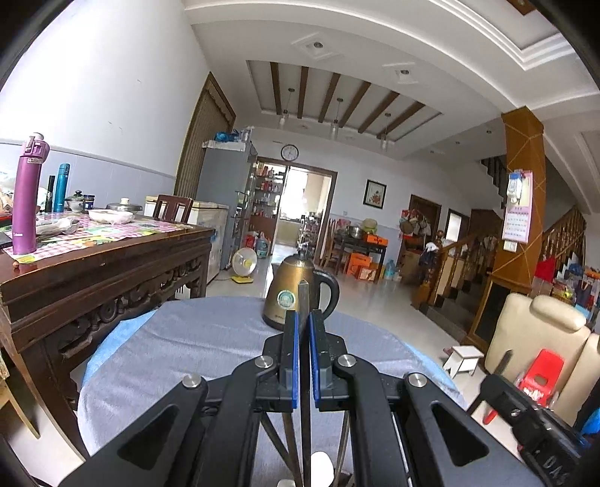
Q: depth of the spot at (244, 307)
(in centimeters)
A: 75.0
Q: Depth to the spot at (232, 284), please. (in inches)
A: 104.9
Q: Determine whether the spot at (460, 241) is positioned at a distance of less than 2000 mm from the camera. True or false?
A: false
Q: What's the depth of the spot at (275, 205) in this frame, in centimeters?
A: 485.1
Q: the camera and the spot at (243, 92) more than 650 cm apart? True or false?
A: false
